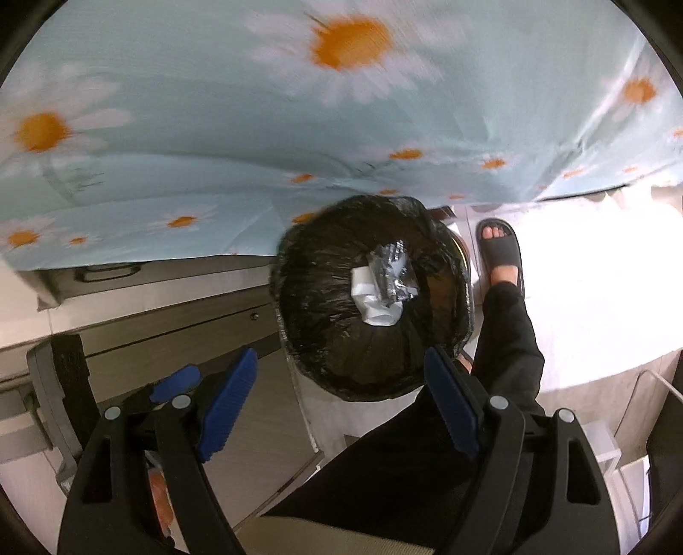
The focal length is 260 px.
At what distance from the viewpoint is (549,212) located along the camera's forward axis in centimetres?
56.5

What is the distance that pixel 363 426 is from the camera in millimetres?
1011

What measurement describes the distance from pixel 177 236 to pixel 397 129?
0.203m

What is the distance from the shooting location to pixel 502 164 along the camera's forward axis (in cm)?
15.4

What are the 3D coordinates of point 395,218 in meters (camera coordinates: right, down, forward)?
(0.064, -0.072, 0.283)

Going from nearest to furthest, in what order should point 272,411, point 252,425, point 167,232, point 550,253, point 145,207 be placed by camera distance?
point 145,207 → point 167,232 → point 550,253 → point 252,425 → point 272,411

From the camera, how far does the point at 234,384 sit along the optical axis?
8.8cm

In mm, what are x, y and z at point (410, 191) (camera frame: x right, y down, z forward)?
(71, -90, 238)

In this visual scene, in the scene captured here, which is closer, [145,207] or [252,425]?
[145,207]

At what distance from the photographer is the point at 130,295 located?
21.88 inches

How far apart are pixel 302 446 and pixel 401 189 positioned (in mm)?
1274

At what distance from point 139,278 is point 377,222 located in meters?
0.668

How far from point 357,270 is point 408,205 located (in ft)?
0.559

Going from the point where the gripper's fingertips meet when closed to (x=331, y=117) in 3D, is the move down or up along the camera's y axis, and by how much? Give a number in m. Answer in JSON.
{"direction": "up", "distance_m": 0.103}

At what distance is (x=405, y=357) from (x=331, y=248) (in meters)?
0.189

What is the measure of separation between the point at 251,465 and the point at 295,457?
282mm

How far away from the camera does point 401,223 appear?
28.5 cm

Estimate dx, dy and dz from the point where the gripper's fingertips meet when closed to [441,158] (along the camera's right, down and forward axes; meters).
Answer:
(0.066, -0.118, 0.019)

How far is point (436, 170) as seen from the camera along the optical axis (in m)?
0.173

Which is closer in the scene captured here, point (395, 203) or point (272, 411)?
point (395, 203)

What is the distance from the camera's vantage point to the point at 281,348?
3.556 feet

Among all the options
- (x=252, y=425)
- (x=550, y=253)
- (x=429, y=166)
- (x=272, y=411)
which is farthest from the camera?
(x=272, y=411)

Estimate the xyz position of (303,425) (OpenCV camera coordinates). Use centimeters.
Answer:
(-17.1, 69.0, 113.8)

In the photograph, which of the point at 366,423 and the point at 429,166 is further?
the point at 366,423

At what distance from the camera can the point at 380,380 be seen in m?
0.341

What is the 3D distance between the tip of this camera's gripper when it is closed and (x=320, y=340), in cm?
26.3

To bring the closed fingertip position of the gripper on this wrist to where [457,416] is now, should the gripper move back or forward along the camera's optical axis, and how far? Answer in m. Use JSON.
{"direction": "back", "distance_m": 0.054}
